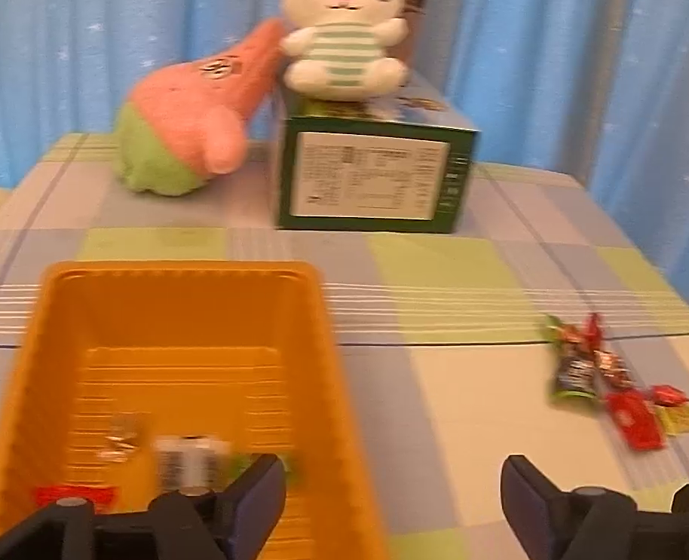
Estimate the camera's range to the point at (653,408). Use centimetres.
about 45 centimetres
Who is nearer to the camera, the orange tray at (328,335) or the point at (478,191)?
the orange tray at (328,335)
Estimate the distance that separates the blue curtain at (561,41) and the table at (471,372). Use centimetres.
about 61 centimetres
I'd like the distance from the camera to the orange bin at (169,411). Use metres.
about 0.38 metres
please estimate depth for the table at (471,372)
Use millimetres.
about 459 millimetres
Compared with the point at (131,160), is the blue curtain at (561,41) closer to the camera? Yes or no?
no
